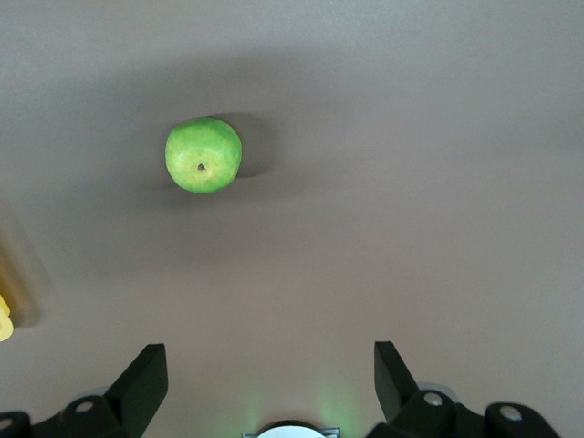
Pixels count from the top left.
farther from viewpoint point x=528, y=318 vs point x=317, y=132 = point x=528, y=318
